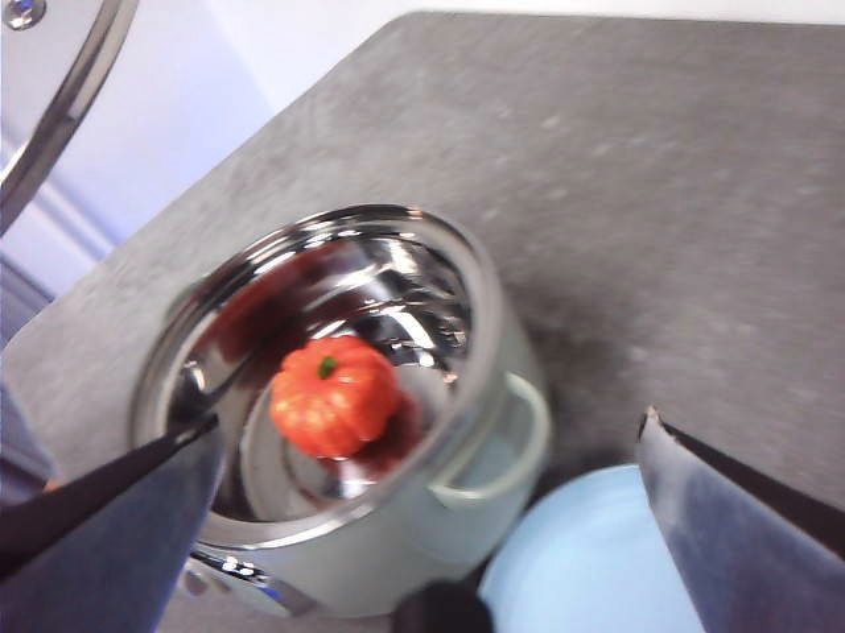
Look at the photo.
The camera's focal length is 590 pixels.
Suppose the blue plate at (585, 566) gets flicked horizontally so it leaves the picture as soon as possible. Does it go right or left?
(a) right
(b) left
a

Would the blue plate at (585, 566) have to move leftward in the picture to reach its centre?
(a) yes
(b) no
a

